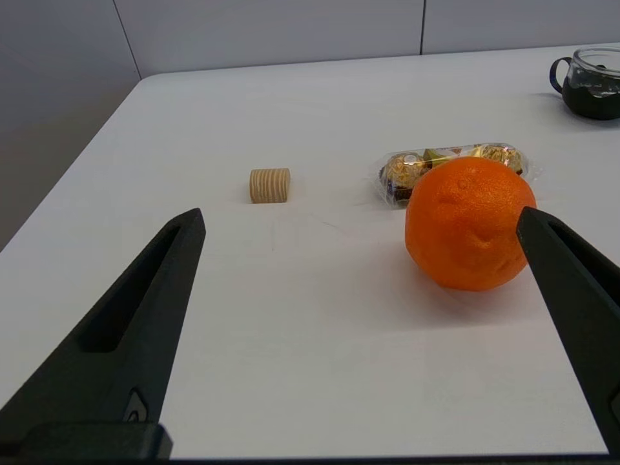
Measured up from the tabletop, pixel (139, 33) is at 2.1 inches.
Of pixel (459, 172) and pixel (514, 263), pixel (514, 263) is lower.
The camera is 8.0 inches above the tabletop.
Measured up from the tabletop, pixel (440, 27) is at 1.3 inches.
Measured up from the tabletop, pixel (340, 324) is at 0.0 inches.
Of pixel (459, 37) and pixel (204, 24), pixel (459, 37) is lower.
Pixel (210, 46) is 1.2 inches above the tabletop.
